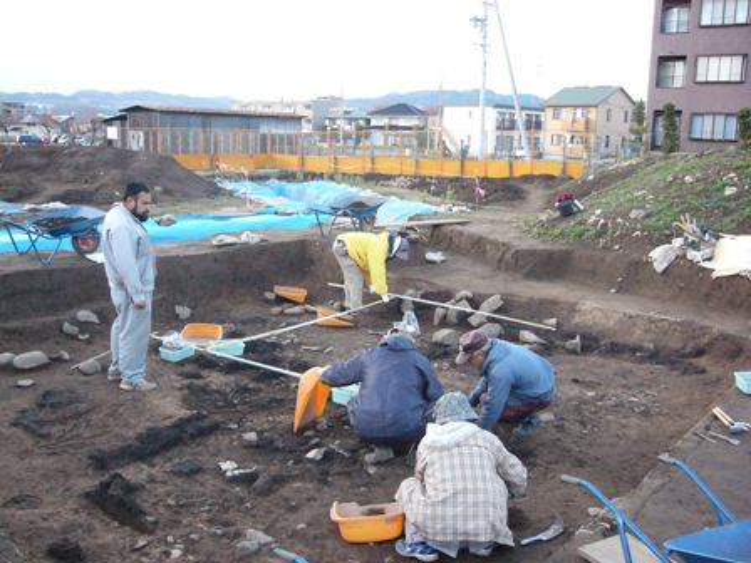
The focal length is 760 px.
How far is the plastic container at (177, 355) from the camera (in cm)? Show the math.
Edge pixels: (159, 354), (195, 352)
Actual size: about 34.7 cm
Size in the image = sqrt((195 - 159)^2 + (354 - 352)^2) = 36 px
Distance = focal length * actual size / size in the image = 760 * 34.7 / 36 = 732.6 cm
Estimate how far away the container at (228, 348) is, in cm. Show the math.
Edge pixels: (206, 346), (245, 346)
Actual size: about 38.2 cm
Size in the image = 245 - 206 = 39 px
Distance = focal length * actual size / size in the image = 760 * 38.2 / 39 = 744.4 cm
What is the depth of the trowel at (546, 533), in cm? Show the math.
Edge pixels: (520, 545), (562, 517)
Actual size: about 28.2 cm
Size in the image = sqrt((562 - 520)^2 + (545 - 517)^2) = 50 px
Distance = focal length * actual size / size in the image = 760 * 28.2 / 50 = 428.6 cm
